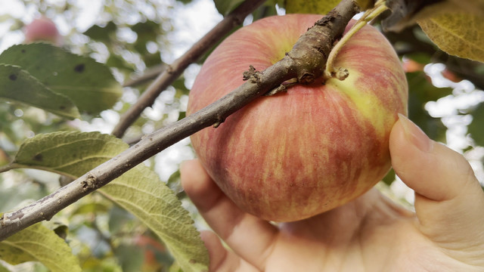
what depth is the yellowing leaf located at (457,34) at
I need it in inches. 7 in.
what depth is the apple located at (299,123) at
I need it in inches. 7 in.
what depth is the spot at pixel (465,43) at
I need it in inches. 7 in.
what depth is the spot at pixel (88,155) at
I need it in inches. 8 in.
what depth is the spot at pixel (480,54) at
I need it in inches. 7 in.
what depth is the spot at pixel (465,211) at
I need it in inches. 8 in.
